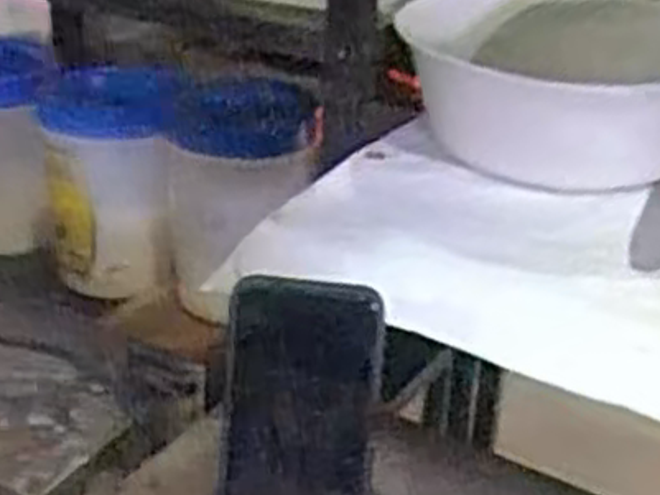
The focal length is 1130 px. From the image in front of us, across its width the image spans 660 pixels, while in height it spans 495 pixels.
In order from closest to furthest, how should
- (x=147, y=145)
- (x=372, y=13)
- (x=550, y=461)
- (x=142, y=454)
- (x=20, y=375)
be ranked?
(x=550, y=461) < (x=142, y=454) < (x=20, y=375) < (x=372, y=13) < (x=147, y=145)

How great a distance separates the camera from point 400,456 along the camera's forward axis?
0.669 m

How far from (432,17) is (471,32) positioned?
0.037 metres

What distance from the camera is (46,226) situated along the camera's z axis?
4.199 feet

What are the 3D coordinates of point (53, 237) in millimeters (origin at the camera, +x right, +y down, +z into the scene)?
(-315, -11, 1273)

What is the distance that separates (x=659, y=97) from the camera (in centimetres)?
84.6

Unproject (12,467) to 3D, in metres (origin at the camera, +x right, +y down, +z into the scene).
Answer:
(-0.212, 0.148, 0.749)

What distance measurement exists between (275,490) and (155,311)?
24.17 inches

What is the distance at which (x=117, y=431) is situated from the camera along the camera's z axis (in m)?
0.781

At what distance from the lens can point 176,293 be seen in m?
1.213

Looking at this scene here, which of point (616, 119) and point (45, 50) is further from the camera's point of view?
point (45, 50)

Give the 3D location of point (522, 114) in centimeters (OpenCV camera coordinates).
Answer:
(14.1, -9.8, 84.6)

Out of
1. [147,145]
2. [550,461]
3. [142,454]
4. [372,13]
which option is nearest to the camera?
[550,461]

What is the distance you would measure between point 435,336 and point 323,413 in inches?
3.55

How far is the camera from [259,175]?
44.17 inches

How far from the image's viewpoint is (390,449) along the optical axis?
0.666m

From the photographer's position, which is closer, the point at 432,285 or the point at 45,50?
the point at 432,285

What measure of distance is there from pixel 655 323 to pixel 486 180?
0.198m

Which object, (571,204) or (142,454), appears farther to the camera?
(571,204)

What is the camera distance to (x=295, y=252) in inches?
29.91

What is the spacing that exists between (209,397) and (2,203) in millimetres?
626

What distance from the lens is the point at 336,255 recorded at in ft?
2.476

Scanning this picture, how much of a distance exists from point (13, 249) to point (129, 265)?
0.525 feet
